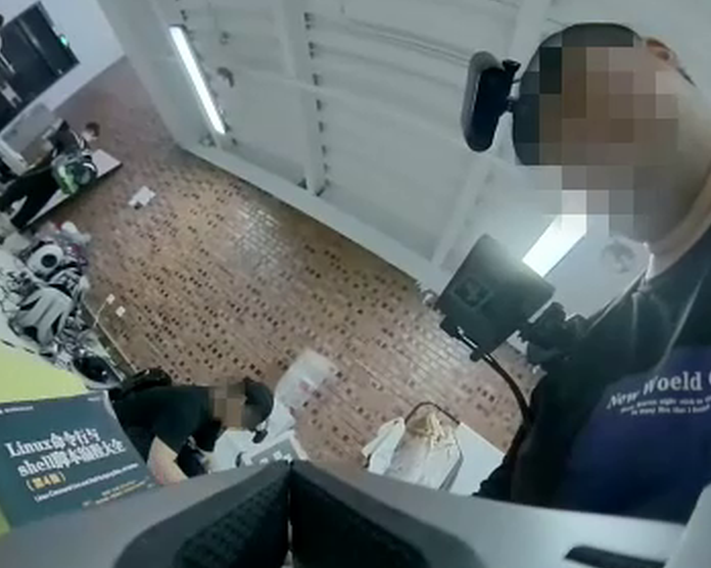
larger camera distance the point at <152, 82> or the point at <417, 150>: the point at <152, 82>
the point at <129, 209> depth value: 6.56 meters
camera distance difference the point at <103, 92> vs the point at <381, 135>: 2.13 meters
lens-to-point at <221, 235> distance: 6.67 meters
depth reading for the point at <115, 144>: 7.15 meters
